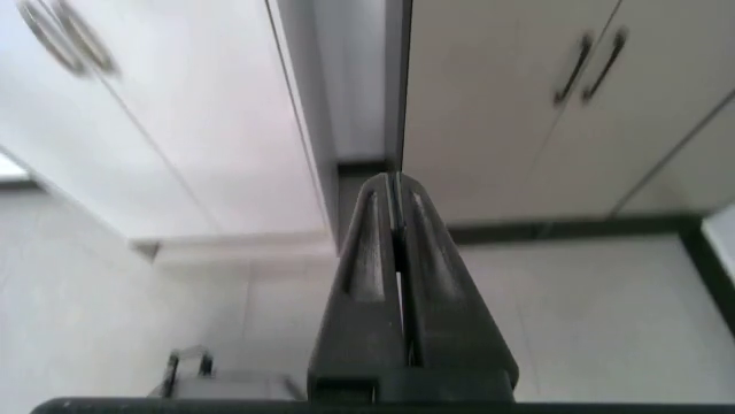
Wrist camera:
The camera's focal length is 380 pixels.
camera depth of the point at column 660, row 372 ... 96 cm
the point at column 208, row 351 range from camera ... 101 cm
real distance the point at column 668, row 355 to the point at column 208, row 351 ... 122 cm
